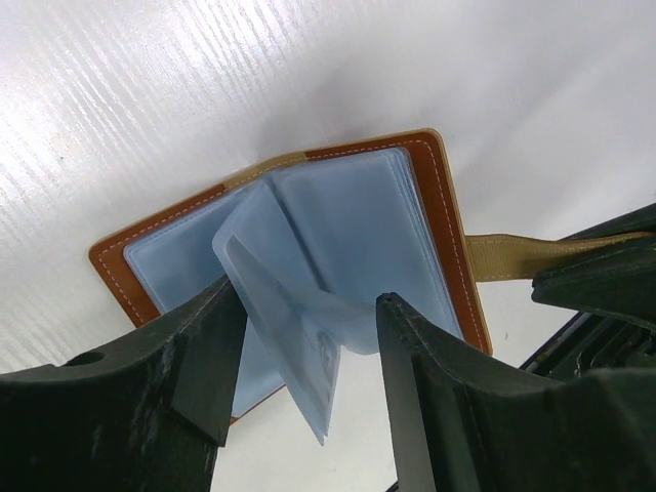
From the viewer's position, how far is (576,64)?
242 millimetres

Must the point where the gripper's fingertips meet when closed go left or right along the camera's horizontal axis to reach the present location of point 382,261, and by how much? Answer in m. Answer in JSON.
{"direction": "right", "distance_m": 0.026}

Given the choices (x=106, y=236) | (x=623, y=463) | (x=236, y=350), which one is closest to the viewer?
(x=623, y=463)

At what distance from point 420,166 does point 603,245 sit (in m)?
0.061

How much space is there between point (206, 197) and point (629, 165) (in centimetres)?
30.7

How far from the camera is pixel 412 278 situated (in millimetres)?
150

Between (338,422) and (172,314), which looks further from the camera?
(338,422)

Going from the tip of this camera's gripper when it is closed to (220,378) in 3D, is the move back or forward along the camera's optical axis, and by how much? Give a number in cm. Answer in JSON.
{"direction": "back", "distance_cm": 3.7}

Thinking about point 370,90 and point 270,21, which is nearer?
point 270,21

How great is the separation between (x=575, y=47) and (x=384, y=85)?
0.139 metres

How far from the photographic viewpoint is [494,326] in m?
0.270

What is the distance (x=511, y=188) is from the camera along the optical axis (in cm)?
24.4

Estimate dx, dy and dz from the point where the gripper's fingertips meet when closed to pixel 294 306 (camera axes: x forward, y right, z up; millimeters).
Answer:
(8, -8, -3)

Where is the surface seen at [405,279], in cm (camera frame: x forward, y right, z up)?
(15.1, 2.8, -1.1)

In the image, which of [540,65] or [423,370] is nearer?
[423,370]

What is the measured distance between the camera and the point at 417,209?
137mm

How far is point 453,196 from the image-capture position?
13.4 cm

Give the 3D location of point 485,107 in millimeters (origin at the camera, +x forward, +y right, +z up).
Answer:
(218, 85, 79)

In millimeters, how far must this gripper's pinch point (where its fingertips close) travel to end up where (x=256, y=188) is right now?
52

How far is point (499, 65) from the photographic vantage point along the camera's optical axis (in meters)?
0.215

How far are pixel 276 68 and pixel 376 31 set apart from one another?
0.051m

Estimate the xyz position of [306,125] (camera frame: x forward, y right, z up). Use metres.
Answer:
(0.176, -0.010, 0.055)

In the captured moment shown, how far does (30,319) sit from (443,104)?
0.673ft

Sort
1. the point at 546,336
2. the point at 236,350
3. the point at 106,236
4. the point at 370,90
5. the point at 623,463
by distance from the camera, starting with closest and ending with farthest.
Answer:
the point at 623,463 → the point at 236,350 → the point at 106,236 → the point at 370,90 → the point at 546,336

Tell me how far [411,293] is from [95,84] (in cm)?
13.5

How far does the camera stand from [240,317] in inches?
5.35

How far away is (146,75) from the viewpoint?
144 millimetres
